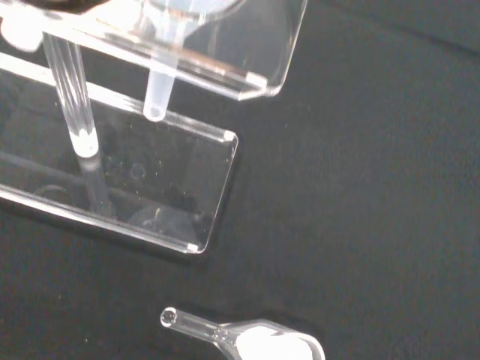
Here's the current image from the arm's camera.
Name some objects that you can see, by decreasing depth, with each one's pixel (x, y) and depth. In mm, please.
- clear acrylic rack: [73, 148]; 322 mm
- clear glass funnel: [259, 339]; 292 mm

